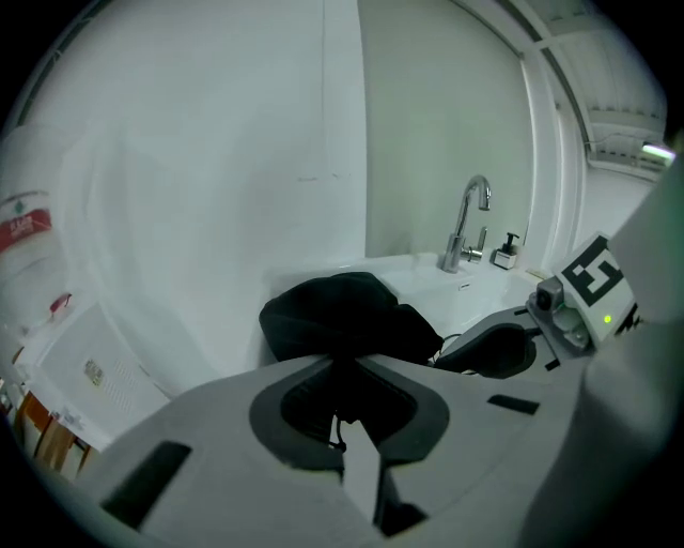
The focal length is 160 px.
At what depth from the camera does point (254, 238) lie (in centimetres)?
32.0

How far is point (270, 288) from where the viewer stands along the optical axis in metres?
0.366

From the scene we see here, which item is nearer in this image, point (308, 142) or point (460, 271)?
point (308, 142)

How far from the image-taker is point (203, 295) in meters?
0.337

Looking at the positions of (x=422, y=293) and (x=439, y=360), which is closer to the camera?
(x=439, y=360)

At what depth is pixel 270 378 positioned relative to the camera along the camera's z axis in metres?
0.068

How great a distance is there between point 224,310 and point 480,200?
2.095 ft

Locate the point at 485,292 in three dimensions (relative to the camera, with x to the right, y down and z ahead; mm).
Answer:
(466, 66, 424)

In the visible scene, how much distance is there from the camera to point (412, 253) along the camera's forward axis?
58.8 centimetres

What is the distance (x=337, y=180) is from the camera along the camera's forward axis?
0.312 meters

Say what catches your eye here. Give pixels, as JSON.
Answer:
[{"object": "black cloth", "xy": [340, 322]}]

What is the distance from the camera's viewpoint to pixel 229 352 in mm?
421

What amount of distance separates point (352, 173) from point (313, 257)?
0.664 feet

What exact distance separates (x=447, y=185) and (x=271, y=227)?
25.36 inches

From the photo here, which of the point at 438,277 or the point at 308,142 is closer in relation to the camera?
the point at 308,142

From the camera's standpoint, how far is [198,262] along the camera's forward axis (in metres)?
0.306

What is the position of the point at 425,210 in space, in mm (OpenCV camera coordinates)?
(309, -232, 540)

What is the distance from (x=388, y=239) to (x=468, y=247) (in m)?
0.257
